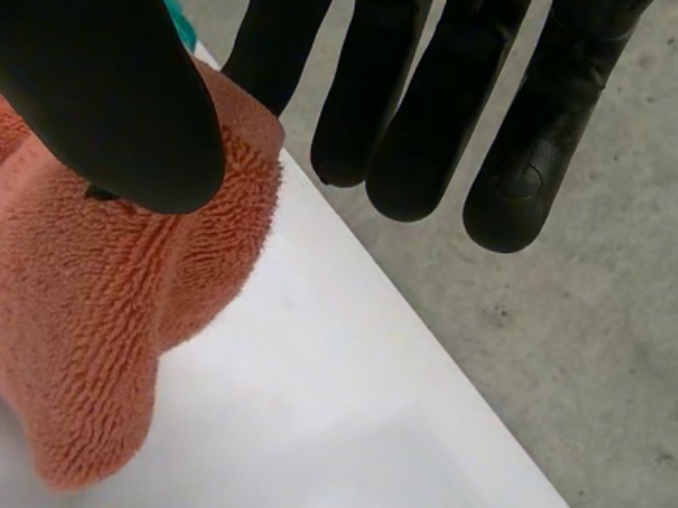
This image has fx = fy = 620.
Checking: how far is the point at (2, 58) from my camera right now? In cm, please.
The point at (2, 58) sits about 6.3 cm away.
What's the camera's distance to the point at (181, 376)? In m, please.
Around 0.339 m.
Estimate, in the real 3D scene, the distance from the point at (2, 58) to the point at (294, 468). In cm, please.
Around 32.6 cm.
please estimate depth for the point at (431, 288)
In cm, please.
The camera is 71.3 cm from the point at (431, 288).
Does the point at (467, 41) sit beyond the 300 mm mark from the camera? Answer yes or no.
no
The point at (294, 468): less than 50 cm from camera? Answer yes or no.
yes
